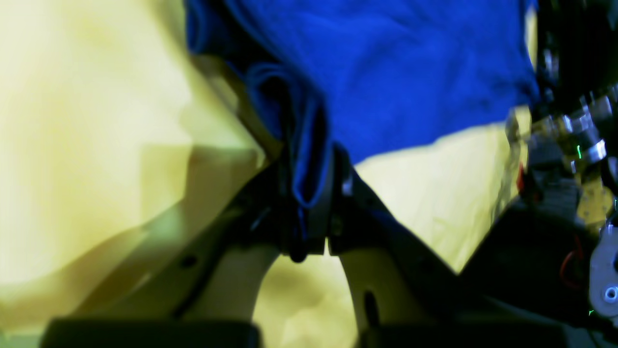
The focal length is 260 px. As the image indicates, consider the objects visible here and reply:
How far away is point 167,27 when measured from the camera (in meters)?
0.095

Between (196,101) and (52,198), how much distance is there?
5.6 cm

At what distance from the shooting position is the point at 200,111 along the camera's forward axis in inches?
4.17

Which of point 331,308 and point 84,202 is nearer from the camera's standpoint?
point 84,202

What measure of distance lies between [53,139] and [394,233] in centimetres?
10.6

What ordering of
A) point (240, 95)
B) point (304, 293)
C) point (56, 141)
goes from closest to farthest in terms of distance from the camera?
point (56, 141), point (240, 95), point (304, 293)

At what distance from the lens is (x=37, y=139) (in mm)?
77

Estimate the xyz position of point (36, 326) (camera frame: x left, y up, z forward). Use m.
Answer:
(0.089, -0.048, 0.082)

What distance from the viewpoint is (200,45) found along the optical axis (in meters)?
0.097

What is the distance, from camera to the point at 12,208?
7.5 centimetres

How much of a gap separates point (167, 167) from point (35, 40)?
5.1 centimetres

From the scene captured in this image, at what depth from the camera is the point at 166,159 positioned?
0.329 feet

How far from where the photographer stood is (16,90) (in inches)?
2.85

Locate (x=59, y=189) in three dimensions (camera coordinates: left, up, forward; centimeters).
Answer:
(8.1, -0.4, 8.2)

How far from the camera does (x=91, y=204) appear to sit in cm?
8.7

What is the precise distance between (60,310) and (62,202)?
3.7cm

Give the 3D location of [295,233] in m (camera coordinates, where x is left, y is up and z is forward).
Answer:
(0.007, -0.021, 0.098)

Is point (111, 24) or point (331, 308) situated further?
point (331, 308)

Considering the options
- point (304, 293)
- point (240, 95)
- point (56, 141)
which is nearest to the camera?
point (56, 141)

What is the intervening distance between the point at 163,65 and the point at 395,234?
0.323 ft

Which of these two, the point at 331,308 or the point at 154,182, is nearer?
the point at 154,182

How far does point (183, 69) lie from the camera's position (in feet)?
0.328

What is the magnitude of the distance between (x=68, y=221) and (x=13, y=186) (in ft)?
0.056
